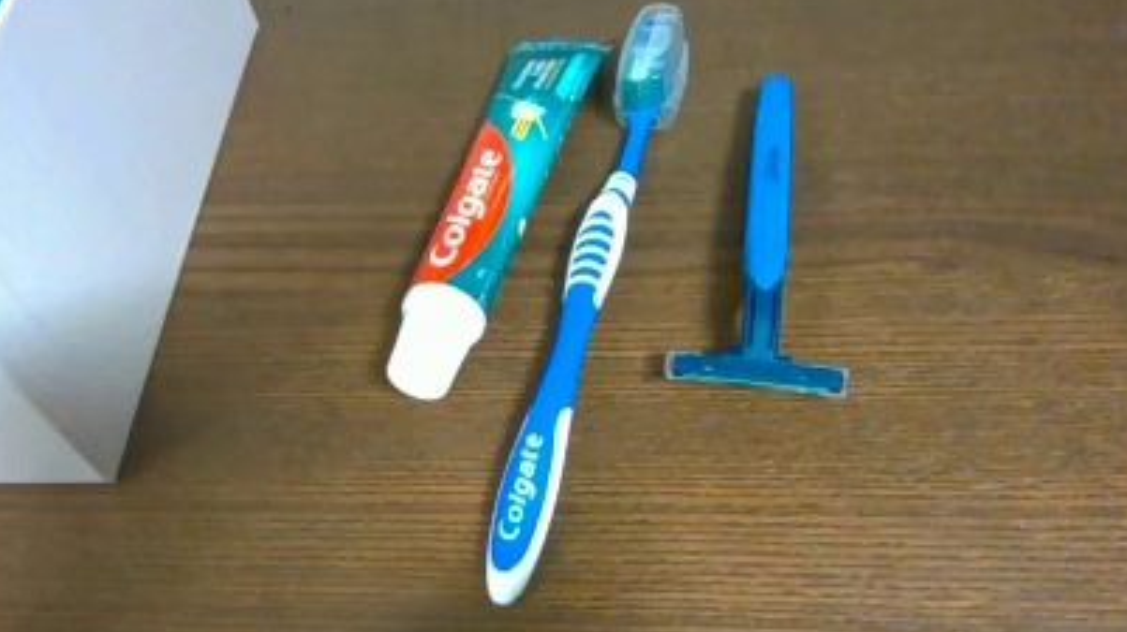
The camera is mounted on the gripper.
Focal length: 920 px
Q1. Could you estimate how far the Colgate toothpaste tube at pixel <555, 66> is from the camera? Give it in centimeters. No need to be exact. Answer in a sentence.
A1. From the lens, the Colgate toothpaste tube at pixel <555, 66> is about 29 centimeters away.

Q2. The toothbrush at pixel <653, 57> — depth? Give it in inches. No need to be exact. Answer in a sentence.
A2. The camera sees the toothbrush at pixel <653, 57> at a depth of 11 inches.

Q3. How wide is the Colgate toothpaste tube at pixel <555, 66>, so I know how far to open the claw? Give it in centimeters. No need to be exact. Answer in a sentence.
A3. The Colgate toothpaste tube at pixel <555, 66> measures 2 centimeters across.

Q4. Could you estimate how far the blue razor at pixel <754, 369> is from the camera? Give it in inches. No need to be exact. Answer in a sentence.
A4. The camera is separated from the blue razor at pixel <754, 369> by 9 inches.

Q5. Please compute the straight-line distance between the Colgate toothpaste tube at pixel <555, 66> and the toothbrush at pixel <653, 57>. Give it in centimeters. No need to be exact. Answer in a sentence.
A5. Going straight from the Colgate toothpaste tube at pixel <555, 66> to the toothbrush at pixel <653, 57> covers 3 centimeters.

